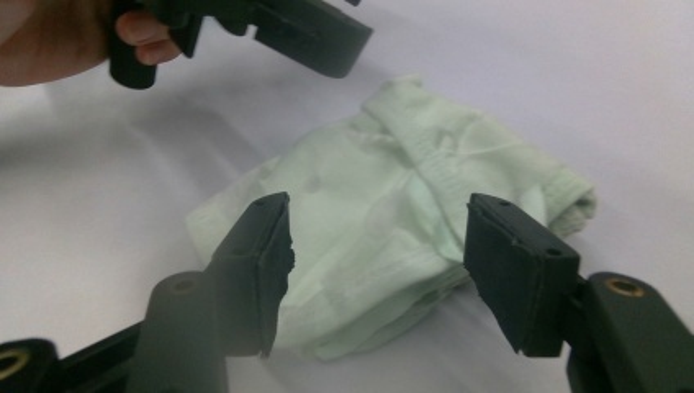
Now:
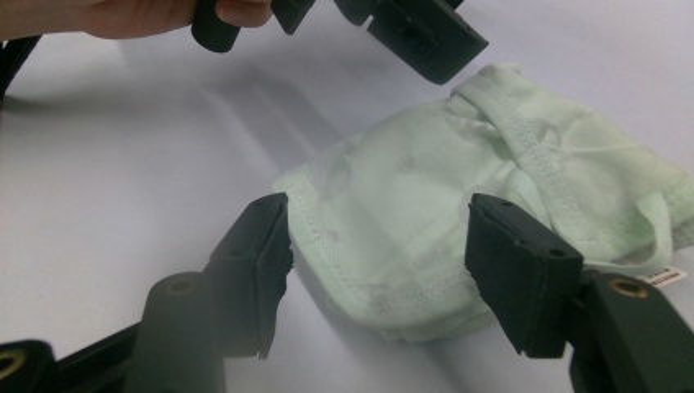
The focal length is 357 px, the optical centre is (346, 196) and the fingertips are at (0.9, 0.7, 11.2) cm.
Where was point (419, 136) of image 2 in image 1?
[324, 155]
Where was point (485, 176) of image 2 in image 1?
[390, 186]
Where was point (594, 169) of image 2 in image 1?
[488, 169]
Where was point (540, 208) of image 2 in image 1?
[434, 212]
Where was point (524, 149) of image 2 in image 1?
[423, 157]
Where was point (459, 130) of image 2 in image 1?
[360, 145]
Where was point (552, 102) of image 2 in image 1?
[446, 109]
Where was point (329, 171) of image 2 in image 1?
[242, 198]
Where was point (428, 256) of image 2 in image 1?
[335, 271]
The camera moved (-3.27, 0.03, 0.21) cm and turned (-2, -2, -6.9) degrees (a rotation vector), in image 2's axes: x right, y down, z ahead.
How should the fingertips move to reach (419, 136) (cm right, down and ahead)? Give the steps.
Same point in image 1: (324, 155)
Lens distortion: small
Corrected for the turn = (324, 155) rotated by (2, 2, 6.9) degrees = (342, 141)
Parallax in x = 342 - 419 = -77 px
Pixels from centre = 342 - 346 = -4 px
Depth = (focal length × move right - pixels from centre × move ahead) / parallax = (357 × (-3.27) - (-4) × 0.21) / (-77) = (-1167.39 - (-0.84)) / (-77) = -1166.55 / (-77) = 15.1 cm
Right of the camera = (x - centre x) × depth / focal length = (419 - 346) × 15.1 / 357 = 3.1 cm
Down from the camera = (y - centre y) × depth / focal length = (136 - 196) × 15.1 / 357 = -2.5 cm
Offset = (right, down, depth) - fingertips = (3.1, -2.5, 15.1) - (0.9, 0.7, 11.2) = (2.2, -3.2, 3.9) cm
Between the fingers? no
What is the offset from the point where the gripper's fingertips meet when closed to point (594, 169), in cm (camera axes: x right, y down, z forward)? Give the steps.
Same point in image 1: (488, 169)
Lens distortion: small
Corrected for the turn = (488, 169) rotated by (2, 2, 6.9) degrees = (506, 174)
Parallax in x = 506 - 594 = -88 px
Pixels from centre = 506 - 346 = 160 px
Depth = (focal length × move right - pixels from centre × move ahead) / parallax = (357 × (-3.27) - 160 × 0.21) / (-88) = (-1167.39 - 33.6) / (-88) = -1200.99 / (-88) = 13.6 cm
Right of the camera ≈ 9.6 cm
Down from the camera ≈ -1.0 cm
Offset = (right, down, depth) - fingertips = (9.6, -1.0, 13.6) - (0.9, 0.7, 11.2) = (8.7, -1.7, 2.4) cm
Between the fingers? no
